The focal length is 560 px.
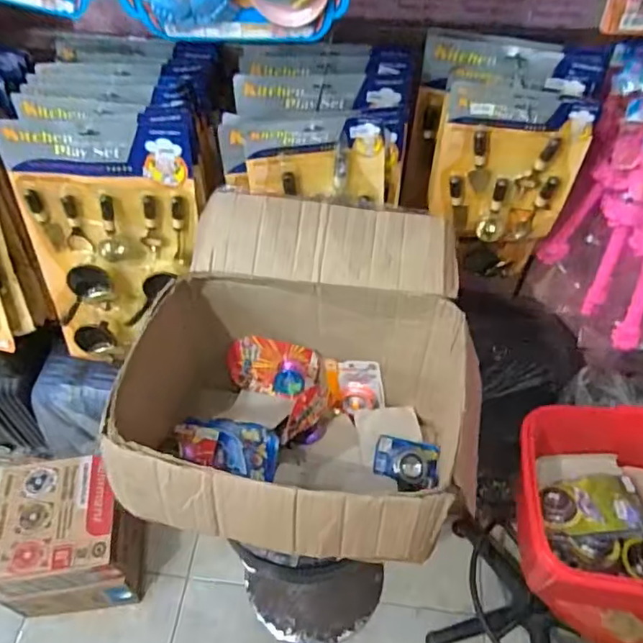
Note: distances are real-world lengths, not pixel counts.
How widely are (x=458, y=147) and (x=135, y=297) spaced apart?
62.1 cm

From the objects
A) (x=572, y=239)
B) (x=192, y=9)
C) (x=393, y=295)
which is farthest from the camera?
(x=572, y=239)

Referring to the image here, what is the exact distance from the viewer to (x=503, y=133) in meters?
0.854

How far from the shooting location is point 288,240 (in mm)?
866

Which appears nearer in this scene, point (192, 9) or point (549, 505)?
point (192, 9)

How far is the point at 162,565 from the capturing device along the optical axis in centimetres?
159.0

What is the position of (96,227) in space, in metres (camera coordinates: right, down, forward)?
(-0.372, -0.155, 0.923)

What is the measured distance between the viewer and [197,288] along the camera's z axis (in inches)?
35.44

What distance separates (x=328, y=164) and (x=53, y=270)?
0.520m

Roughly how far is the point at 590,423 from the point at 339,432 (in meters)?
0.462

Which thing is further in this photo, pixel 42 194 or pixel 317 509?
pixel 42 194

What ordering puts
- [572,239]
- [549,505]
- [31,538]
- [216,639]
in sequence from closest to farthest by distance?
[549,505]
[572,239]
[31,538]
[216,639]

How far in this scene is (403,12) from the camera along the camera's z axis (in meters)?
0.982

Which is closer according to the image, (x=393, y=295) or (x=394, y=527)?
(x=394, y=527)

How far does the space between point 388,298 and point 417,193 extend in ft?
1.130

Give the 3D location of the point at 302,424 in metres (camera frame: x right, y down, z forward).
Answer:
(-0.032, 0.175, 0.946)

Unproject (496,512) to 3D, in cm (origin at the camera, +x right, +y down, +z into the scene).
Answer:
(49.7, 54.2, 158.5)

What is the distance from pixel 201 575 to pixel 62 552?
41.5cm

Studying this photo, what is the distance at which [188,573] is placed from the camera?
5.136 feet

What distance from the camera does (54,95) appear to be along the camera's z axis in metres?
0.869

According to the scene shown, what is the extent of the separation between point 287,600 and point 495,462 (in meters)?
0.685

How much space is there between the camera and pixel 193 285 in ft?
2.903

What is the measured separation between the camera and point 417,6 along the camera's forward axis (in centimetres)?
97.4
